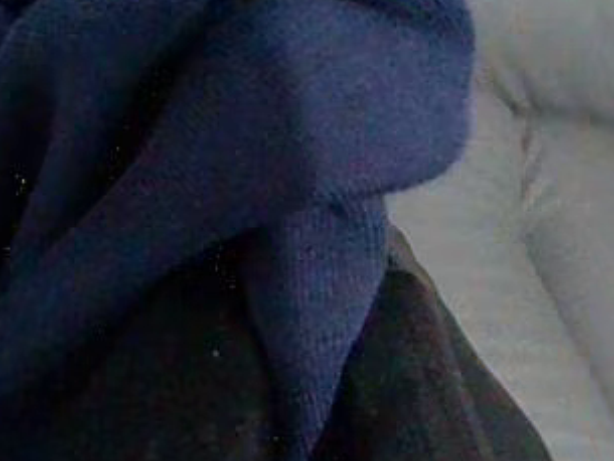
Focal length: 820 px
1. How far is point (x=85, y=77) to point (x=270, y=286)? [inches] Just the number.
1.1
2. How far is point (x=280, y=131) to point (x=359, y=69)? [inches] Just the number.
0.3
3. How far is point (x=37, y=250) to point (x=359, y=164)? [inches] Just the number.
1.6
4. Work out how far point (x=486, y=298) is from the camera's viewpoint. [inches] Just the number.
23.8
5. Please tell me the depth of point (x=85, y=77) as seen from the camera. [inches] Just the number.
2.9
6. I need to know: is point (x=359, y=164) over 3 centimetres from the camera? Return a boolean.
True
